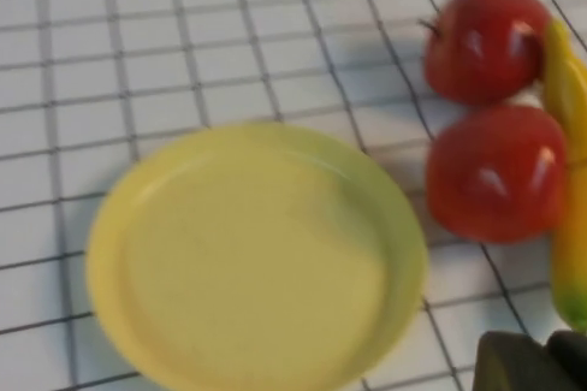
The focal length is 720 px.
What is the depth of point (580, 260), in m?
0.384
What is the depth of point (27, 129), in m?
0.477
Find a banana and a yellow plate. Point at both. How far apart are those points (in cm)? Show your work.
Banana: at (585, 240), depth: about 38.7 cm
Yellow plate: at (256, 253), depth: about 42.4 cm
Offset in the image plane: about 17.4 cm
Depth offset = 42.4 - 38.7 = 3.7 cm
Distance = sqrt(offset in the image plane^2 + depth offset^2) = sqrt(17.4^2 + 3.7^2) = 17.8 cm
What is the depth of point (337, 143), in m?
0.454
